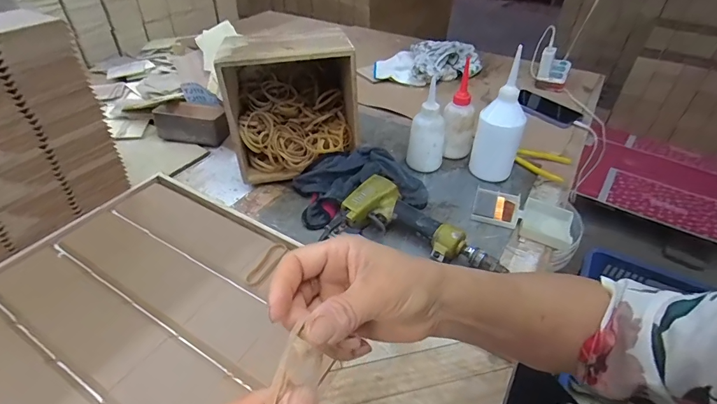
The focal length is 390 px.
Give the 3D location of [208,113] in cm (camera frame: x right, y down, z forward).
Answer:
(-30.1, -17.8, 77.5)

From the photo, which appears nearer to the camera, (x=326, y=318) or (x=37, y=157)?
(x=326, y=318)

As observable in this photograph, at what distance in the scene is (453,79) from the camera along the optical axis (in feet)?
3.301

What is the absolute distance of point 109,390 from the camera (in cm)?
39.0

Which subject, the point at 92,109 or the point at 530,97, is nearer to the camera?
the point at 92,109

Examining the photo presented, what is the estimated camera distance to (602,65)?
2007 mm

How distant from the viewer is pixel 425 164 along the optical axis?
26.61 inches

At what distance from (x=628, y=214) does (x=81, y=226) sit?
1623 millimetres

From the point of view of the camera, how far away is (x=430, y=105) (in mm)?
628

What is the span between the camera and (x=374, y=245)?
0.845ft

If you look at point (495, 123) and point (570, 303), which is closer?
point (570, 303)

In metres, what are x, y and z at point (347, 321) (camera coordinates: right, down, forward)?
(-0.006, 0.068, 0.219)

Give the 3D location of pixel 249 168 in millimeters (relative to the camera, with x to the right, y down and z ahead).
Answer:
(-186, -57, 657)

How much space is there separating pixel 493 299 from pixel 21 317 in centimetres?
52.9

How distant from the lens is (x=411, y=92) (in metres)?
0.947

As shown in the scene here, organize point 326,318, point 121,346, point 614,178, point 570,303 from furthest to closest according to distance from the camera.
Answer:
point 614,178 → point 121,346 → point 570,303 → point 326,318

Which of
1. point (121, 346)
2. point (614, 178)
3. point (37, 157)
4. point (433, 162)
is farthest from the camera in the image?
point (614, 178)

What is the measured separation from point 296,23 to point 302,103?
92.8 centimetres

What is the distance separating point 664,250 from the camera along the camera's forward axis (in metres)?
1.392

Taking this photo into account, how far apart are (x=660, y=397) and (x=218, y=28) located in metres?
0.951

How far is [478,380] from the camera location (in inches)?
16.10

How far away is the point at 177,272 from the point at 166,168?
26.7 centimetres

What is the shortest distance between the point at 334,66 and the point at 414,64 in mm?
329
